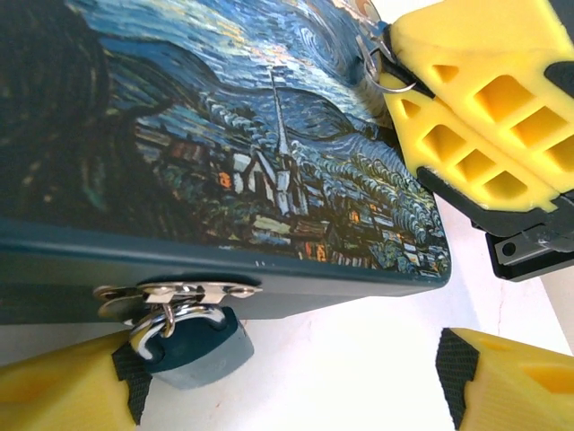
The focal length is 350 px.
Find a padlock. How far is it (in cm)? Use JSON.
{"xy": [208, 346], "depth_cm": 7.6}
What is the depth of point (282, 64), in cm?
8.3
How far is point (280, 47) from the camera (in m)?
0.085
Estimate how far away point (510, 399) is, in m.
0.064
